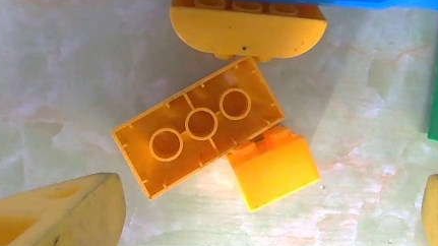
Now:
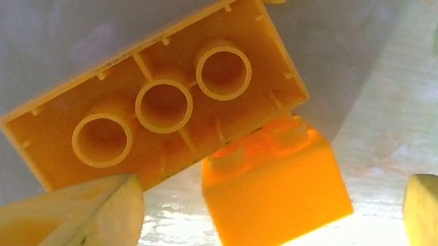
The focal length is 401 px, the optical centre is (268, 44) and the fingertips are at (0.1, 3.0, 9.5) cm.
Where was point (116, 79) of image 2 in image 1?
[175, 108]
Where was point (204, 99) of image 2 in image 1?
[224, 119]
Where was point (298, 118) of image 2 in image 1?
[285, 128]
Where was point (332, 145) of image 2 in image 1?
[308, 149]
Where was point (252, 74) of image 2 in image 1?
[251, 104]
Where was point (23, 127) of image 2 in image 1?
[124, 135]
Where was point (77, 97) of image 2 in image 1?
[153, 118]
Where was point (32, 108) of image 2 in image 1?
[129, 123]
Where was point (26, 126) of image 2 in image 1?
[125, 135]
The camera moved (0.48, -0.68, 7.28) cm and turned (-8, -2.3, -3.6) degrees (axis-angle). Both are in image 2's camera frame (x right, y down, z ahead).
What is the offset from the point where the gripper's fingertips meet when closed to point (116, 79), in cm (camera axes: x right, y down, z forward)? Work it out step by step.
Same point in image 1: (175, 108)
Lens distortion: small
Corrected for the turn = (175, 108) rotated by (8, 2.3, 3.6) degrees = (191, 46)
Disparity in x = 191 - 116 = 75 px
Pixels from centre = 191 - 268 = -77 px
Depth = (focal length * move right - pixels from centre * move ahead) / disparity = (401 * 0.48 - (-77) * 7.28) / 75 = (192.48 - (-560.56)) / 75 = 753.04 / 75 = 10.0 cm
Right of the camera = (x - centre x) * depth / focal length = (116 - 268) * 10.0 / 401 = -3.8 cm
Down from the camera = (y - centre y) * depth / focal length = (79 - 44) * 10.0 / 401 = 0.9 cm
Offset = (right, down, depth) - fingertips = (-3.8, 0.9, 10.0) - (0.1, 3.0, 9.5) = (-3.9, -2.1, 0.5) cm
Between the fingers? maybe
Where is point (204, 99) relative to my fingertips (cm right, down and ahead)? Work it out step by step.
Same point in image 1: (224, 119)
Lens distortion: small
Corrected for the turn = (224, 119) rotated by (8, 2.3, 3.6) degrees = (238, 60)
Disparity in y = 60 - 99 = -39 px
Pixels from centre = 60 - 44 = 16 px
Depth = (focal length * move down - pixels from centre * move ahead) / disparity = (401 * (-0.68) - 16 * 7.28) / (-39) = (-272.68 - 116.48) / (-39) = -389.16 / (-39) = 10.0 cm
Right of the camera = (x - centre x) * depth / focal length = (204 - 268) * 10.0 / 401 = -1.6 cm
Down from the camera = (y - centre y) * depth / focal length = (99 - 44) * 10.0 / 401 = 1.4 cm
Offset = (right, down, depth) - fingertips = (-1.6, 1.4, 10.0) - (0.1, 3.0, 9.5) = (-1.7, -1.6, 0.5) cm
Between the fingers? maybe
